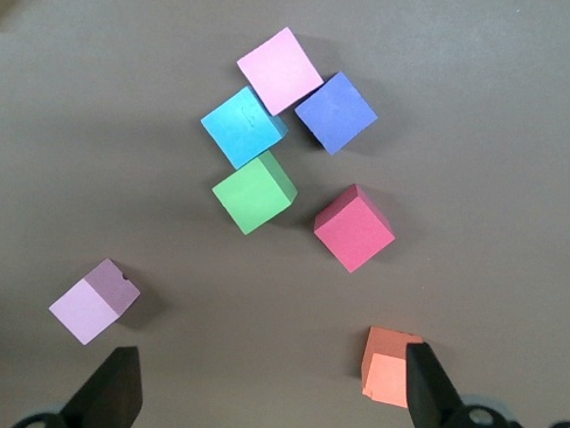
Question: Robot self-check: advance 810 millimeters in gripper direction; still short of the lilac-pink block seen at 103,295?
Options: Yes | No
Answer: No

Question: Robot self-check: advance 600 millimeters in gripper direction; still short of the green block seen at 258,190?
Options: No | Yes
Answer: No

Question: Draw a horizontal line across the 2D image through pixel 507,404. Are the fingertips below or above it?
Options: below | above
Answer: above

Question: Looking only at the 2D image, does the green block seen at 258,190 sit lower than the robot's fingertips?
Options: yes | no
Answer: no

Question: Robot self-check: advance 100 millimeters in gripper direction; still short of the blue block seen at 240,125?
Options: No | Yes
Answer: Yes

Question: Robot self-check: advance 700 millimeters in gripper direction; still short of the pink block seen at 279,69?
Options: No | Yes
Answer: No

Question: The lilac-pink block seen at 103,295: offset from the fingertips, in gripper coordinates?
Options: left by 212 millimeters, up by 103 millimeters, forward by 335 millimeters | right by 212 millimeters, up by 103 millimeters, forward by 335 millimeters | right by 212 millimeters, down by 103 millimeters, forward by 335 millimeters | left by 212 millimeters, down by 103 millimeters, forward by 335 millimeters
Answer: left by 212 millimeters, down by 103 millimeters, forward by 335 millimeters

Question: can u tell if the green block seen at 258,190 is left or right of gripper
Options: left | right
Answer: left

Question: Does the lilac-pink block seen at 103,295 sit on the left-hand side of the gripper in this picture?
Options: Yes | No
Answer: Yes

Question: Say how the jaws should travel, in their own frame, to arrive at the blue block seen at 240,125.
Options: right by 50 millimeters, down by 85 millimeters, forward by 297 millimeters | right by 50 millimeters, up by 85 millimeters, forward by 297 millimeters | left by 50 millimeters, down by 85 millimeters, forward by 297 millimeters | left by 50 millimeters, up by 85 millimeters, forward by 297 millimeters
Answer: left by 50 millimeters, up by 85 millimeters, forward by 297 millimeters

